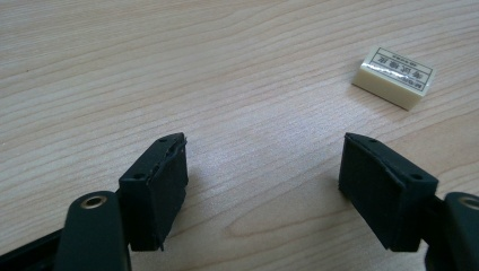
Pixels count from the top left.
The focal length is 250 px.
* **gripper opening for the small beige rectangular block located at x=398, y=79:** 22 mm.
